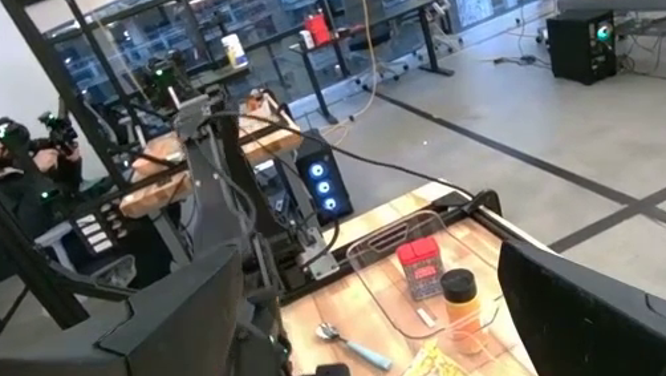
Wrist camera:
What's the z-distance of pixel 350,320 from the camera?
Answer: 0.73 metres
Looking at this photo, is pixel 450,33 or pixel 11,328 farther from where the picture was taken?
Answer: Pixel 450,33
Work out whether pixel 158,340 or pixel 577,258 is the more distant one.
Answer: Pixel 577,258
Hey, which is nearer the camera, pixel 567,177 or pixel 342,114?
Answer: Pixel 567,177
